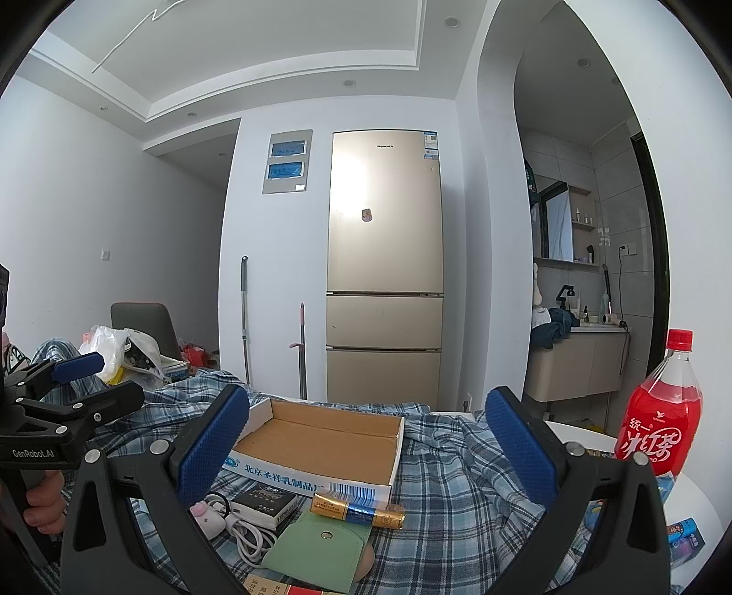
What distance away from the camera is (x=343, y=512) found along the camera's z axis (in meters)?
0.201

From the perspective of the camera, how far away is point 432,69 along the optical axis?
134.6 centimetres

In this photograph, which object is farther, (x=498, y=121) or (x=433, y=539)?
(x=498, y=121)

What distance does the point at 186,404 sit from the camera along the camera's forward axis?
42.1 cm

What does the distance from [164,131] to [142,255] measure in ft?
4.226

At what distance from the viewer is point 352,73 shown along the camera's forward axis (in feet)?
4.739

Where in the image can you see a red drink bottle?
[659,425]

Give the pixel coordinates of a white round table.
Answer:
[595, 439]

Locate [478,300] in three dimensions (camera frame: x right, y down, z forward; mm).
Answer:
(626, -31, 1464)

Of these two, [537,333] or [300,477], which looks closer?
[300,477]

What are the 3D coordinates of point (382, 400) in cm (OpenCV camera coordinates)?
(8.2, 44.0, 125.8)

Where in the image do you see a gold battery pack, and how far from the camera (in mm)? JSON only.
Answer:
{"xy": [357, 508], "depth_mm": 203}

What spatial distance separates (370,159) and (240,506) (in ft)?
4.459

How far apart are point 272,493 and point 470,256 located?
1.653m

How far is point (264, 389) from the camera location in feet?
6.028

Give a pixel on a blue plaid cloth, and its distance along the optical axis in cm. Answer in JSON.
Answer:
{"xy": [458, 476], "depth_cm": 29.4}

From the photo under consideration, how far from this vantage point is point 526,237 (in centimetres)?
123.7

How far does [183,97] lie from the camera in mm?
1482

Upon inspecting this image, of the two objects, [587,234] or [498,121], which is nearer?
[498,121]

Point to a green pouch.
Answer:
(316,549)

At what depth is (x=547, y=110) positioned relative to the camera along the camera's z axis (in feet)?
4.329

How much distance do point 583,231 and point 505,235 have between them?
102.1 centimetres
